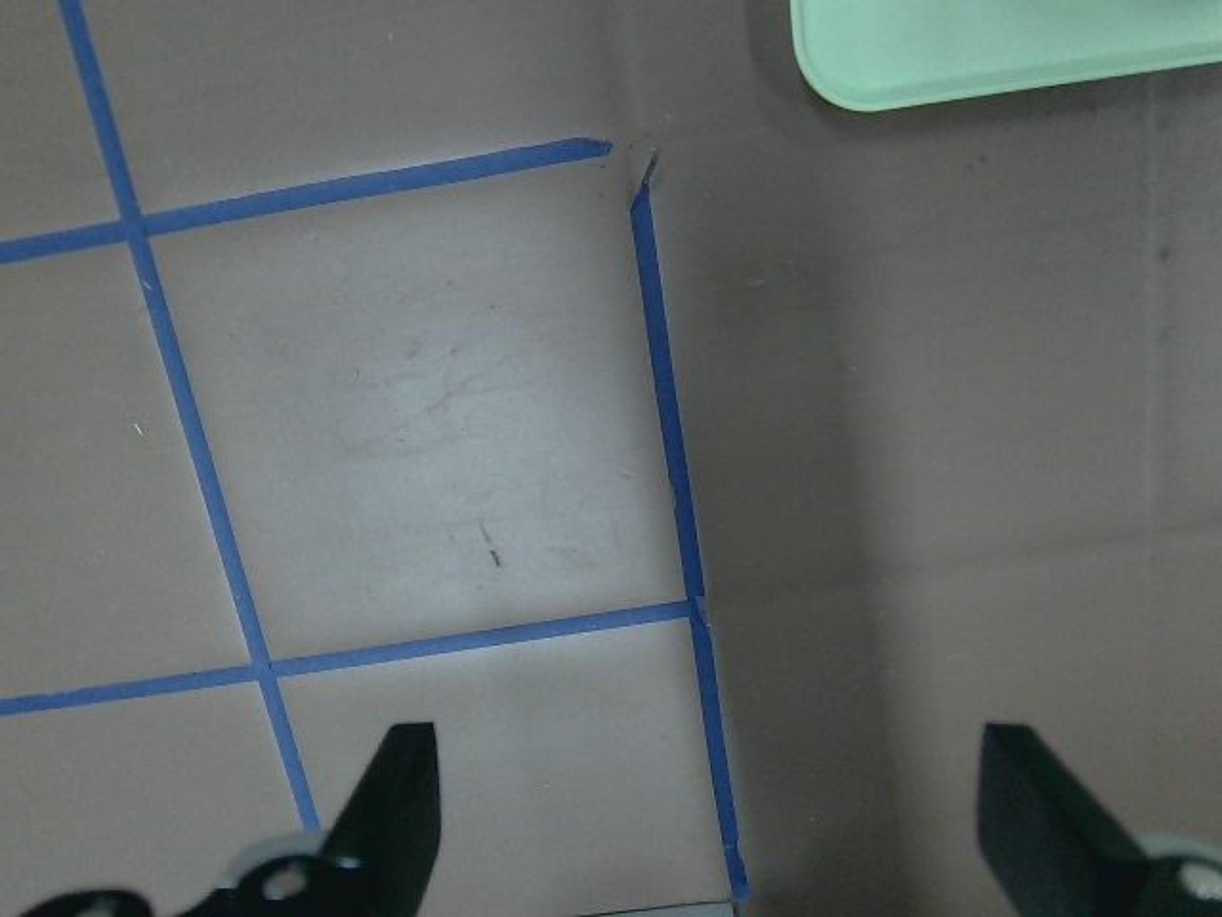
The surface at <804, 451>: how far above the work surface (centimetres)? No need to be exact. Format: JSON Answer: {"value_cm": 0}
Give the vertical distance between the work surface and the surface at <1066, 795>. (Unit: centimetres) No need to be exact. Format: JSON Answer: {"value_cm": 36}
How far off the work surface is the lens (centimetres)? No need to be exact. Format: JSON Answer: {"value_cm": 45}
